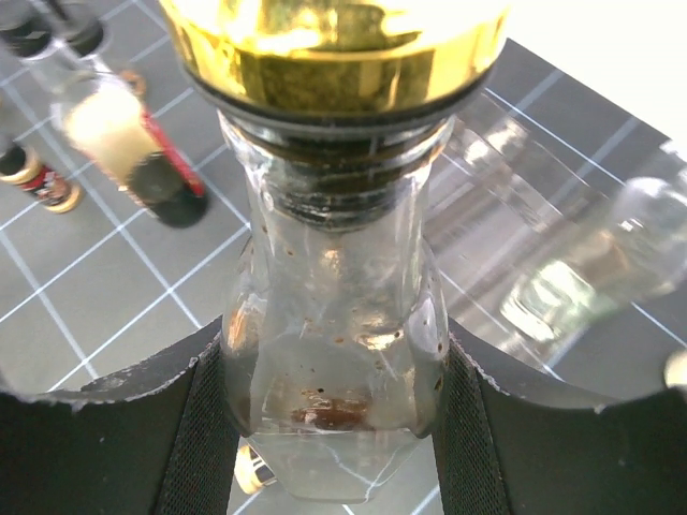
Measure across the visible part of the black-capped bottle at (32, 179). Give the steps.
Actual size ≈ 3.6 cm
Edge pixels: (25, 191), (42, 163)
Size in pixels = √((42 − 25)² + (191 − 163)²) = 33 px
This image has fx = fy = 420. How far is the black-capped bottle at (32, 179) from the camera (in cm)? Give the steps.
Distance = focal length × actual size / size in pixels = 420 × 3.6 / 33 = 45.8 cm
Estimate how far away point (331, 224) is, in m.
0.07
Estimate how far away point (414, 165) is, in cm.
6.0
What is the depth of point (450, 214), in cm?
45.2
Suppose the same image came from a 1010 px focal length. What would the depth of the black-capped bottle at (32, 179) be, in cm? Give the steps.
Distance = focal length × actual size / size in pixels = 1010 × 3.6 / 33 = 110.2 cm
